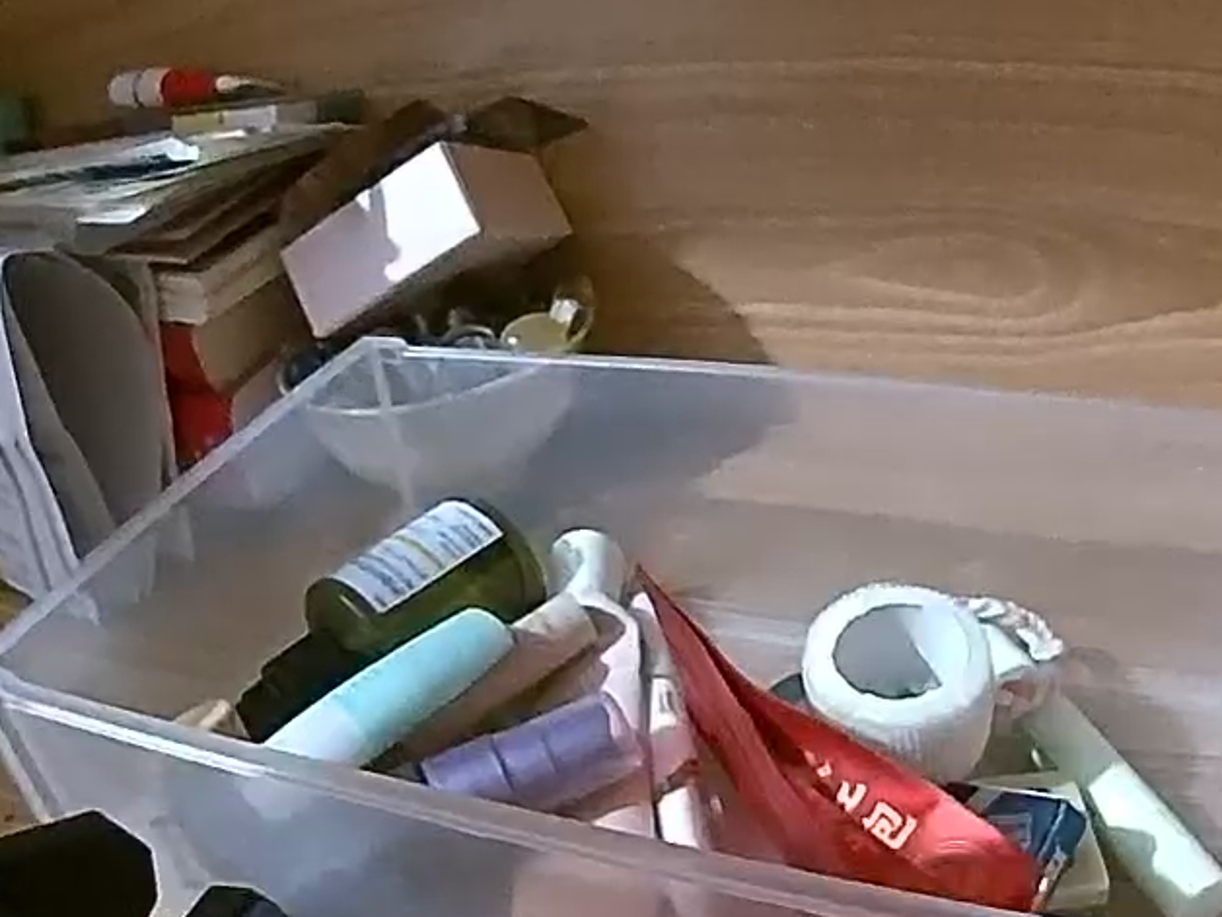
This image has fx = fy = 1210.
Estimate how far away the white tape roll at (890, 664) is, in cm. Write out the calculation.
Real span ≈ 4.2 cm
Edges: (812, 621), (994, 715)
Span in the image = √((994 − 812)² + (715 − 621)²) = 205 px
Distance from the camera = focal length × real span / span in the image = 1210 × 4.2 / 205 = 24.8 cm
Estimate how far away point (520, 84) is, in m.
0.40
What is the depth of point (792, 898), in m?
0.16
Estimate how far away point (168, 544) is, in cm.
26.3
